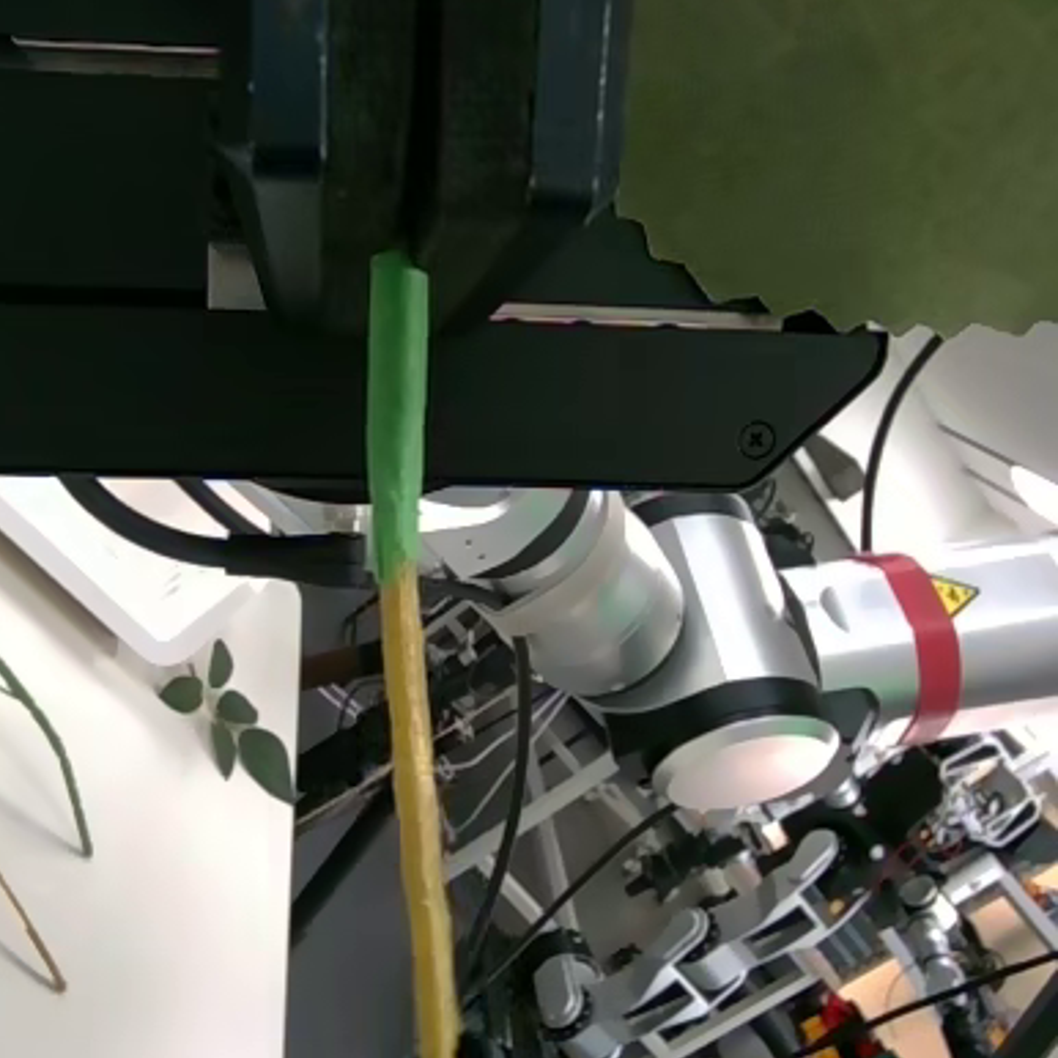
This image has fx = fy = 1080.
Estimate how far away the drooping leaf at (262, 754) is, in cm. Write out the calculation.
Real size ≈ 6.0 cm
Opposite edges: (241, 733), (292, 784)
Apparent size = √((292 - 241)² + (784 - 733)²) = 72 px
Distance from the camera = focal length · real size / apparent size = 1080 · 6.0 / 72 = 90.0 cm
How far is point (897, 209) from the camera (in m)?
0.120
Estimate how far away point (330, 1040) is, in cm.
210.8
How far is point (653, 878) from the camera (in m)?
2.337
